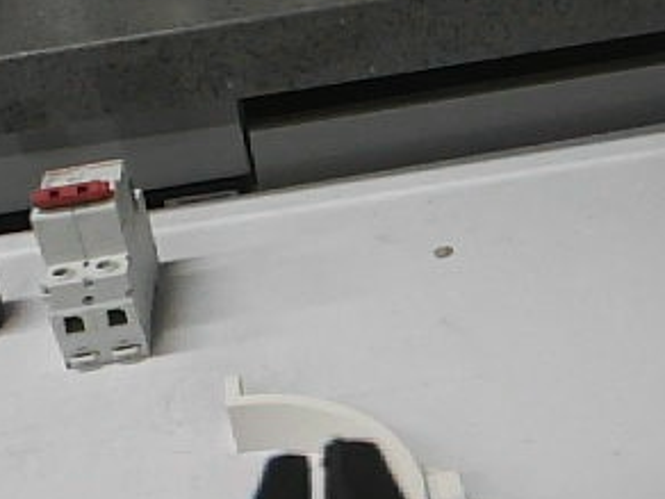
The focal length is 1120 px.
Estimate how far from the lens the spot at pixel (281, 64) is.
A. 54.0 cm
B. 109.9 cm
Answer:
A.
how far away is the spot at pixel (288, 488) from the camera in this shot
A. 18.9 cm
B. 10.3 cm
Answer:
B.
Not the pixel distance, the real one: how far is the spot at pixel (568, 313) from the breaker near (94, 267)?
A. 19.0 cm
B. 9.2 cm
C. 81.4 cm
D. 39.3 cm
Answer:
A.
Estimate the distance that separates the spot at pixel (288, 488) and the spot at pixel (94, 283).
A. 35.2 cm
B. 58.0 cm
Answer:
A.
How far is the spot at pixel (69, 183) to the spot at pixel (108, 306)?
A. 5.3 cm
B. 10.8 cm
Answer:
A.
